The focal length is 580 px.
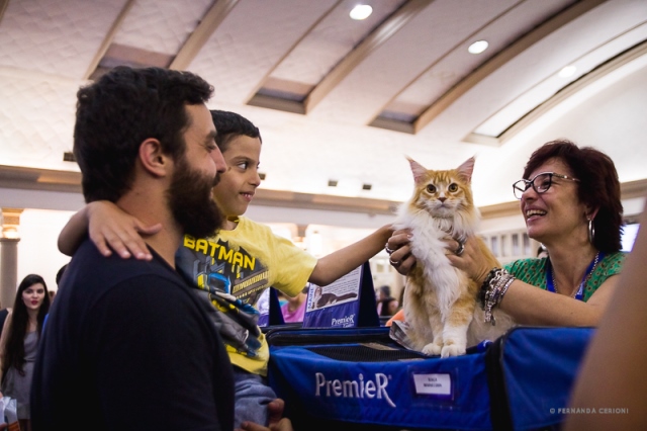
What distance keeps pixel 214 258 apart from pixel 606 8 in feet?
36.9

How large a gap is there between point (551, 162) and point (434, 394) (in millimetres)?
1134

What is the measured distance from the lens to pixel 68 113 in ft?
34.0

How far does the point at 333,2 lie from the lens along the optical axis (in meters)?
9.18

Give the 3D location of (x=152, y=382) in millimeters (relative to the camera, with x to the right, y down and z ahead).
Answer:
(-279, 272, 936)

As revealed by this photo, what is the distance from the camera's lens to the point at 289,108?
11.9m

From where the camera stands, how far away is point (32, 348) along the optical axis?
5246mm

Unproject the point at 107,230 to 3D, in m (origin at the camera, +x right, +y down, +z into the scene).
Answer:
(-0.41, 0.03, 1.10)

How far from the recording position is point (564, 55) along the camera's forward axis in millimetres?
12102

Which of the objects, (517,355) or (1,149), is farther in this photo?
(1,149)

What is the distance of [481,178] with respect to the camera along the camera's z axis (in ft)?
49.0

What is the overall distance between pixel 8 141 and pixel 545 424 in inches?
438

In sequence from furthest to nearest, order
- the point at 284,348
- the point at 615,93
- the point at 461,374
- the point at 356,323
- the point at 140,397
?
the point at 615,93, the point at 356,323, the point at 284,348, the point at 461,374, the point at 140,397

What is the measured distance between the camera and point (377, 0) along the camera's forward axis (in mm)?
9562

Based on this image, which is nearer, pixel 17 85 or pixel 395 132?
pixel 17 85

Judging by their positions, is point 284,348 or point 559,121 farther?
point 559,121

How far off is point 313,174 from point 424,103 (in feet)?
9.81

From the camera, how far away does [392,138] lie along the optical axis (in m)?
13.3

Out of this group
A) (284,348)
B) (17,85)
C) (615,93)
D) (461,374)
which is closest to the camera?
(461,374)

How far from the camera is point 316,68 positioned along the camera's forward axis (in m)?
11.4

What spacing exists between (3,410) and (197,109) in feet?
13.3

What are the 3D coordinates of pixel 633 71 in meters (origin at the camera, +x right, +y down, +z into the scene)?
(6.67, -3.10, 12.39)

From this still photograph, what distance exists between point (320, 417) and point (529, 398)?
591 mm
